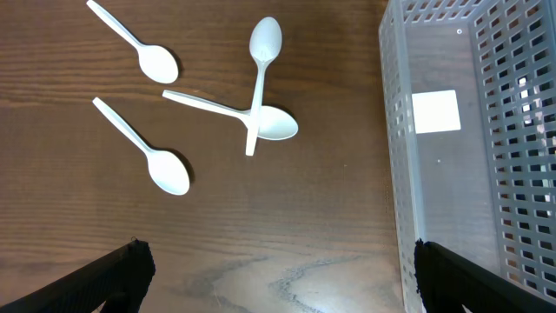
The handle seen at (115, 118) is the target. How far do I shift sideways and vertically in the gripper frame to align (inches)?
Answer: Aligning the claw with the handle seen at (115, 118) in the gripper's own frame takes 7.8 inches left and 1.4 inches down.
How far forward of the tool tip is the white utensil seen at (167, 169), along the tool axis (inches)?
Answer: The white utensil seen at (167, 169) is 8.3 inches ahead.
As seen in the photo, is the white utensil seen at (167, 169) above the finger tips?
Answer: Yes.
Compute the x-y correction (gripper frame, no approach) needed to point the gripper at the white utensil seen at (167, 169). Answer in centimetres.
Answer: The in-plane displacement from the gripper axis to the white utensil seen at (167, 169) amounts to 12.8 centimetres left and 8.1 centimetres down.
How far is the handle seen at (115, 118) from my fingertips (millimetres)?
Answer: My estimate: 321 millimetres.
